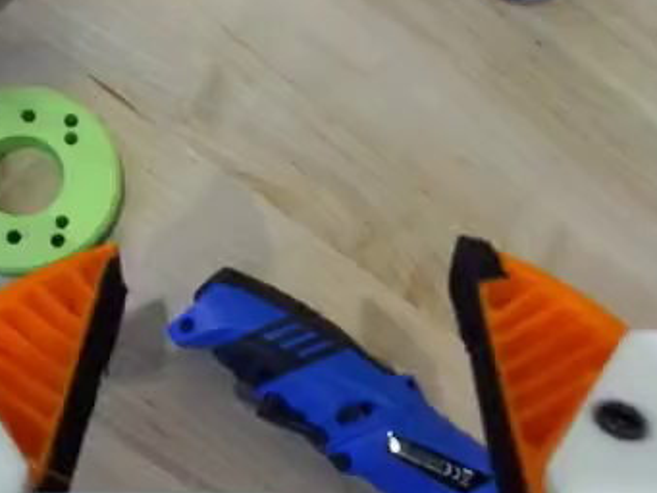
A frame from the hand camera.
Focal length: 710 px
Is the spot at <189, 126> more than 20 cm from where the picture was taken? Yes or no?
Yes.
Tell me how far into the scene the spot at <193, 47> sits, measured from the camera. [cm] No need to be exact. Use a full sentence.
Looking through the camera, the spot at <193, 47> is about 36 cm away.
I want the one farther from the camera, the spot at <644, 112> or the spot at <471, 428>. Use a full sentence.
Measured from the camera, the farther of the spot at <644, 112> and the spot at <471, 428> is the spot at <644, 112>.
